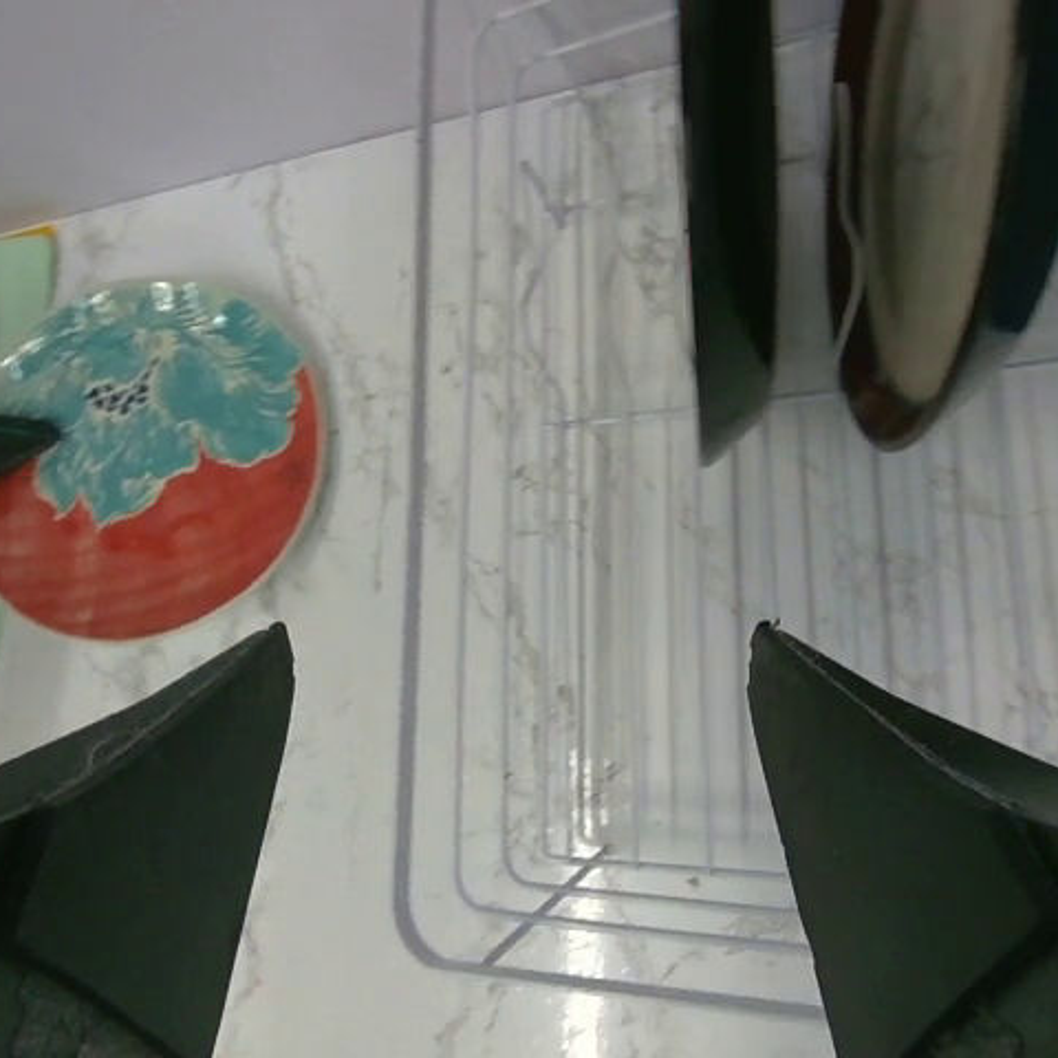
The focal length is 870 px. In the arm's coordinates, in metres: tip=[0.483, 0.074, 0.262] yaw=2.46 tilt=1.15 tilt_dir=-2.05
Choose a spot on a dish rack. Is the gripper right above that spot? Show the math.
Dish rack: pixel (1026, 571)
Where the gripper would land: (758, 705)
Gap right in the picture ≈ 0.107 m
Gap up in the picture ≈ 0.048 m
Picture right, in the arm's axes = (cos(yaw), sin(yaw)) = (cos(2.46), sin(2.46)) = (-0.777, 0.630)
Picture up, in the arm's axes = (-sin(yaw), cos(yaw)) = (-0.630, -0.777)
Move = gap right · picture right + gap up · picture up = 0.107 · (-0.777, 0.630) + 0.048 · (-0.630, -0.777) = (-0.113, 0.030) m
New position = tip + move = (0.483, 0.074) + (-0.113, 0.030) = (0.370, 0.104) m
Distance to move = √((-0.113)² + 0.030²) = 0.117 m
Lined up (within 0.02 m)? 0.117 ≥ 0.02, so no
